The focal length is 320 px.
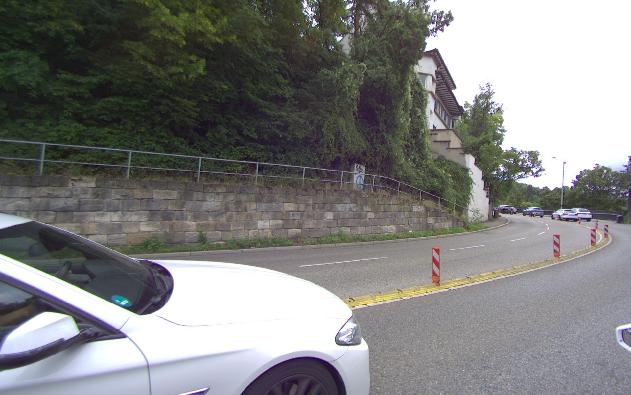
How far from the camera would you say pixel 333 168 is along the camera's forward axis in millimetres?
16468

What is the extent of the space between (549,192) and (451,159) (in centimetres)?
5864

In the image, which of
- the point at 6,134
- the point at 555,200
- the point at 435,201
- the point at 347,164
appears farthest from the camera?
the point at 555,200

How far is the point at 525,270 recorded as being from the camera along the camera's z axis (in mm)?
7647

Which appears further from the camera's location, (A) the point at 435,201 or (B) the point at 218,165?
(A) the point at 435,201

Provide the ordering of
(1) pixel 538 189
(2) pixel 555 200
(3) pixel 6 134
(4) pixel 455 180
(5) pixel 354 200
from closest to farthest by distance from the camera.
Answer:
(3) pixel 6 134, (5) pixel 354 200, (4) pixel 455 180, (2) pixel 555 200, (1) pixel 538 189

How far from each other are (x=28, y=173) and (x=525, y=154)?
35616 mm

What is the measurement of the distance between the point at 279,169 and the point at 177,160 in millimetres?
4209

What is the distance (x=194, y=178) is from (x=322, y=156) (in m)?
5.72

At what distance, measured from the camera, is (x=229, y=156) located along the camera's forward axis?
40.8 feet

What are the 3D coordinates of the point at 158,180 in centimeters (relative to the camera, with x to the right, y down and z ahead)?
(-478, -56, 967)

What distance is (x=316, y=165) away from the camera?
14.8 metres

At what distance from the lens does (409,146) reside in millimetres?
21318

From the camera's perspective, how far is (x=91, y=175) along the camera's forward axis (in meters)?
8.80

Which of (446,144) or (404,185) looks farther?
(446,144)

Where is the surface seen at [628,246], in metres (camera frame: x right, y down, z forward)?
(12.11, 1.75, 12.62)

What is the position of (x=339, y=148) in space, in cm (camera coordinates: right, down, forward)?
(100, -230, 1514)

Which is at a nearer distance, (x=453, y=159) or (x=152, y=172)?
(x=152, y=172)

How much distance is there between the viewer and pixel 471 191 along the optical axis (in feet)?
84.6

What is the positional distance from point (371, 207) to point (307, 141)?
4.12 metres

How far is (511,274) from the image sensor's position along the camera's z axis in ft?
23.4

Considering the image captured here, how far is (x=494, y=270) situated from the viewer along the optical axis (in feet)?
23.5

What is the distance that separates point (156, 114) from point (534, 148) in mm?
33495
